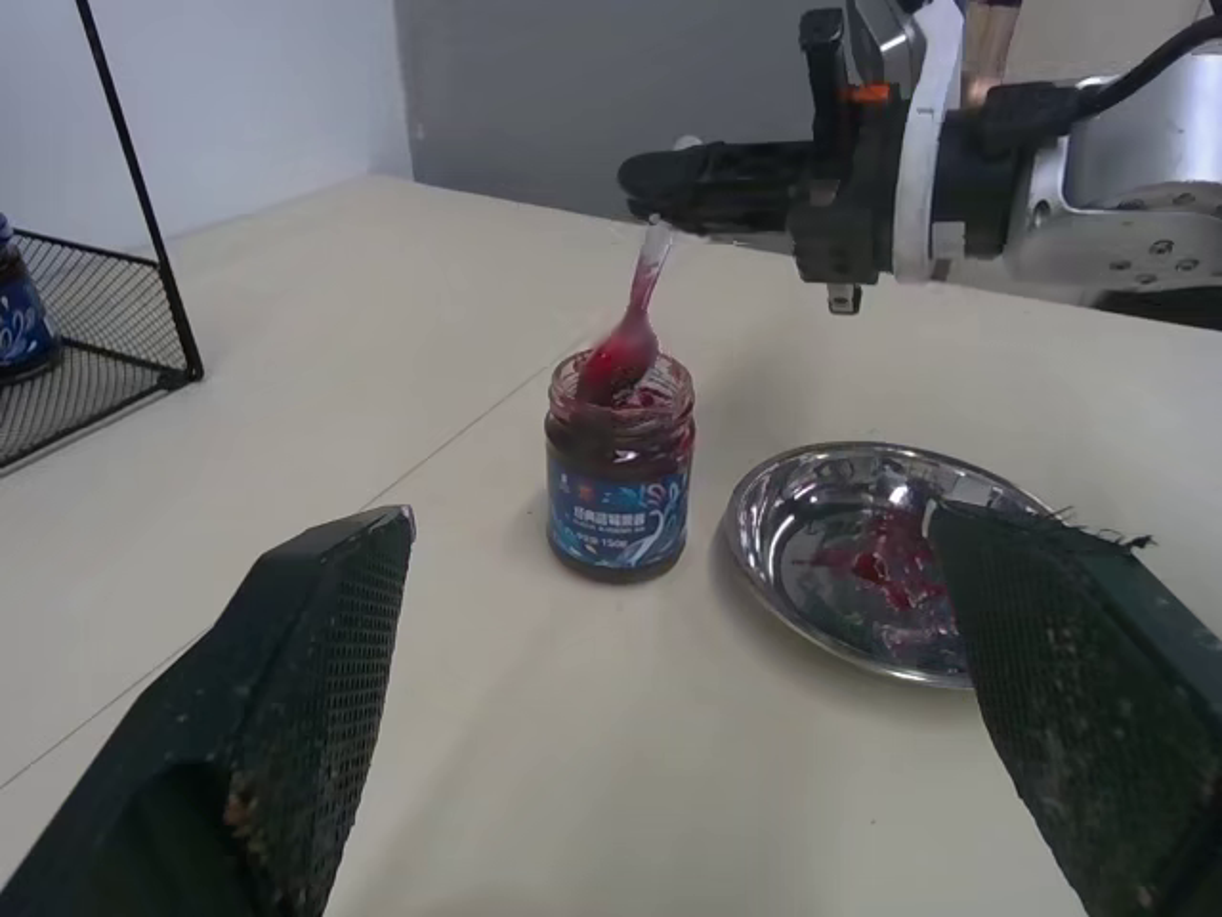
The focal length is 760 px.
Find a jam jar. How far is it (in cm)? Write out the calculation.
Pixel: (617, 457)
Opposite edges: (548, 464), (689, 471)
Size in the image = √((689 - 548)² + (471 - 464)²) = 141 px
True size ≈ 5.3 cm
Depth = focal length · true size / size in the image = 760 · 5.3 / 141 = 28.6 cm
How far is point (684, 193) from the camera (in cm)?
27.3
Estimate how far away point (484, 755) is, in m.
0.241
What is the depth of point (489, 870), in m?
0.211
